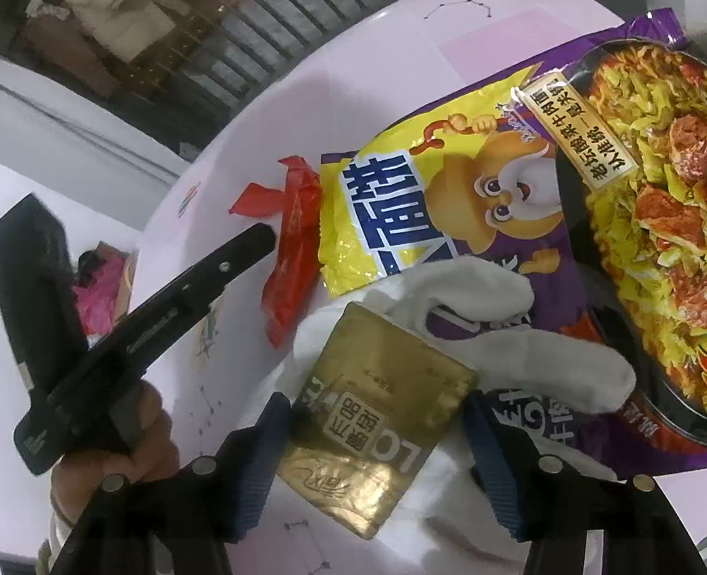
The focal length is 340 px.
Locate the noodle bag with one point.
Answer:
(618, 219)

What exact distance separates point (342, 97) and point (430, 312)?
22.1 cm

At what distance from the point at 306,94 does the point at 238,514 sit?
0.346 meters

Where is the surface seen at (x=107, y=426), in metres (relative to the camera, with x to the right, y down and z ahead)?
(-0.109, 0.056, 0.106)

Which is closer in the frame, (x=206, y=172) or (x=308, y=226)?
(x=308, y=226)

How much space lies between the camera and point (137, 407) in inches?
5.02

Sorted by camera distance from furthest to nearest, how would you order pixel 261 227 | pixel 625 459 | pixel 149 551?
1. pixel 261 227
2. pixel 625 459
3. pixel 149 551

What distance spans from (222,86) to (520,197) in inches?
100.41

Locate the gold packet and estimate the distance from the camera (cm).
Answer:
(372, 422), 10.3 cm

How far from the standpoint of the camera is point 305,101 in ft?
0.967

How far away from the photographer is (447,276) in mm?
123

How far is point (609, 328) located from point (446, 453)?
74 millimetres

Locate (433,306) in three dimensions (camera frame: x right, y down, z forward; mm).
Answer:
(31, 7, 127)

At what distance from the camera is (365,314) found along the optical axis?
113 millimetres

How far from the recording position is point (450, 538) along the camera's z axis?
0.101 meters

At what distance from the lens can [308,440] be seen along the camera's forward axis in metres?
0.108

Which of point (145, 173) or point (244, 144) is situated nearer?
point (244, 144)

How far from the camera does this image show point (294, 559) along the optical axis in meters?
0.139

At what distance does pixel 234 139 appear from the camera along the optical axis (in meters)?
0.377
